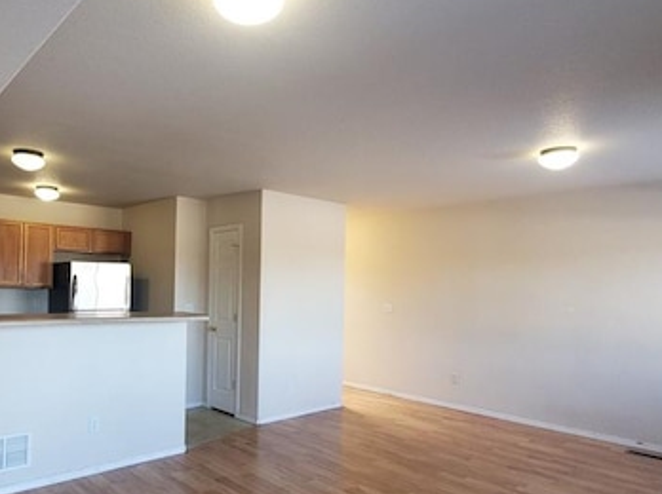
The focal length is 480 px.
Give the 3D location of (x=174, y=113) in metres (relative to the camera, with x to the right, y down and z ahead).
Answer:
(-0.96, -0.79, 2.78)

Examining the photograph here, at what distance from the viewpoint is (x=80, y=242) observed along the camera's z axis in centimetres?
544

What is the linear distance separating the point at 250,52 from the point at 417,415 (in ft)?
15.3

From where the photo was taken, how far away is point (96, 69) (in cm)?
215

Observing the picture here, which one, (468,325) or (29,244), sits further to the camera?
(468,325)

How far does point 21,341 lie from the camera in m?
2.90

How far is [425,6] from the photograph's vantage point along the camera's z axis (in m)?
1.89

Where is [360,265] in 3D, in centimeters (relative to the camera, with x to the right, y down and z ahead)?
(32, 29, 706)

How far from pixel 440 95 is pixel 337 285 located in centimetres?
344

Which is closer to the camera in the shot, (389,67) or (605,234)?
(389,67)

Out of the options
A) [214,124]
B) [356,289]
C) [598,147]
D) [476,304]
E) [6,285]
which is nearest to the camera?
[214,124]

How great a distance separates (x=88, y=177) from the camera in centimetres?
431

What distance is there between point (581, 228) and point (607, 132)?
7.05 ft

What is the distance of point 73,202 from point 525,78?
514cm

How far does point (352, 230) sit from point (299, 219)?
1832 mm

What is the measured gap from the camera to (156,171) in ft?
13.7

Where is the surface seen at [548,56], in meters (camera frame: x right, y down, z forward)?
(0.89, -0.81, 2.36)

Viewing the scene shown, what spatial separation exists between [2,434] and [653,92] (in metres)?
4.28

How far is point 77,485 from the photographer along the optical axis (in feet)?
9.78

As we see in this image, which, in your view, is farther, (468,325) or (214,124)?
(468,325)

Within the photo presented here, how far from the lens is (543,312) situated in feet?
18.3

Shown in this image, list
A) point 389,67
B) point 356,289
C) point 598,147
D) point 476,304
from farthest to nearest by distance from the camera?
point 356,289, point 476,304, point 598,147, point 389,67

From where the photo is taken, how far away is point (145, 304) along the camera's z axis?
572 cm
